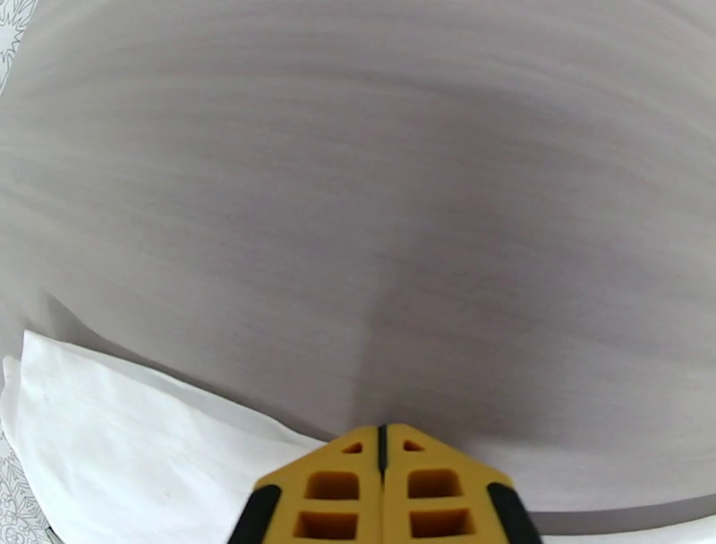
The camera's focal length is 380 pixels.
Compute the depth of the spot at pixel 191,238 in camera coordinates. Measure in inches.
3.9
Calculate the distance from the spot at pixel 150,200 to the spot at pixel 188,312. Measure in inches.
1.5
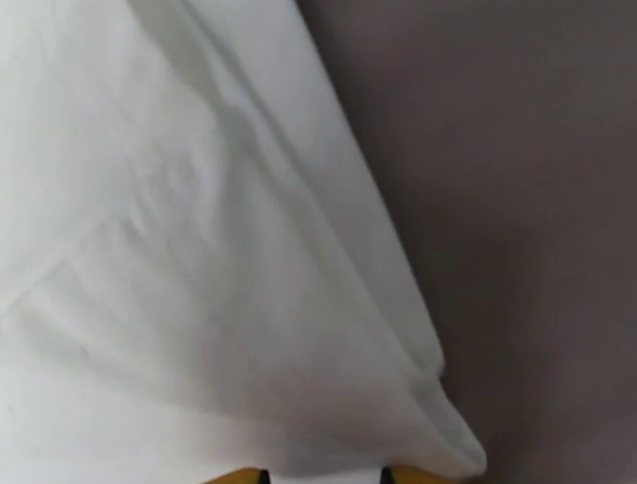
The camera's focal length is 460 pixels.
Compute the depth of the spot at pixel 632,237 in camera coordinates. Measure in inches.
2.6
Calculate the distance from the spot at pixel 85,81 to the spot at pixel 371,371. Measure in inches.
3.5
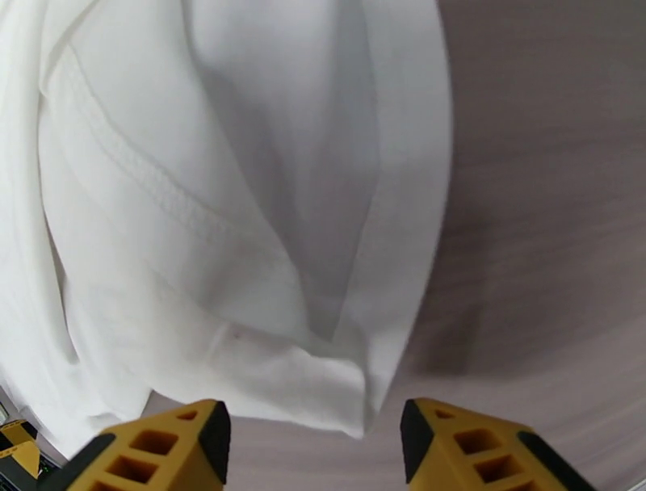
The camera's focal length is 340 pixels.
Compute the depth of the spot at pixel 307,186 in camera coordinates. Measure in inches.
3.6
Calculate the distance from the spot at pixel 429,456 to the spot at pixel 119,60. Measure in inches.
6.1
